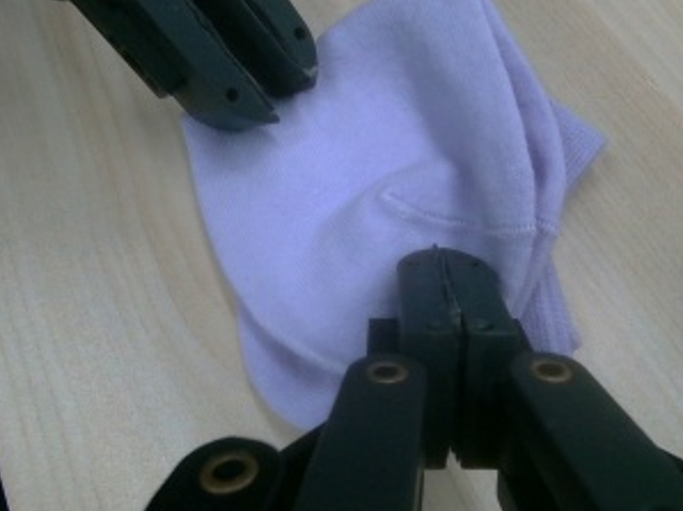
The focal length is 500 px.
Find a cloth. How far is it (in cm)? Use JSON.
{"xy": [427, 152], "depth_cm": 10.6}
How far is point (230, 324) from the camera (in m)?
0.12
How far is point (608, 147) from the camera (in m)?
0.13
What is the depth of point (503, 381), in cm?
6.2
